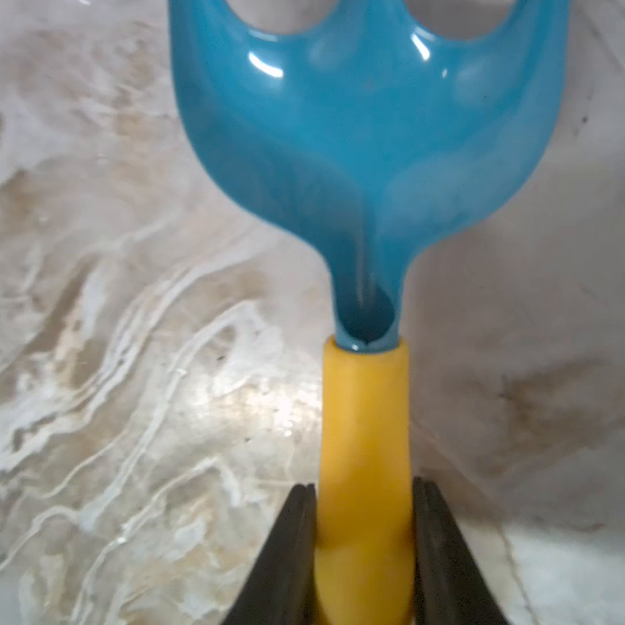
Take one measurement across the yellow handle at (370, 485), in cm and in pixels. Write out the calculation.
Physical size ≈ 1.7 cm
Endpoints: (319, 484), (410, 486)
Size in the image = √((410 − 319)² + (486 − 484)²) = 91 px
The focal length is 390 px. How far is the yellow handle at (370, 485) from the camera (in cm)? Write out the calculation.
Depth = focal length × physical size / size in the image = 390 × 1.7 / 91 = 7.3 cm
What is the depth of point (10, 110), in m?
0.12
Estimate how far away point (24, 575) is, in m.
0.15
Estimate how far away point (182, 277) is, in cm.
11.5
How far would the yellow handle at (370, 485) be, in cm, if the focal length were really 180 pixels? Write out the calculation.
Depth = focal length × physical size / size in the image = 180 × 1.7 / 91 = 3.4 cm
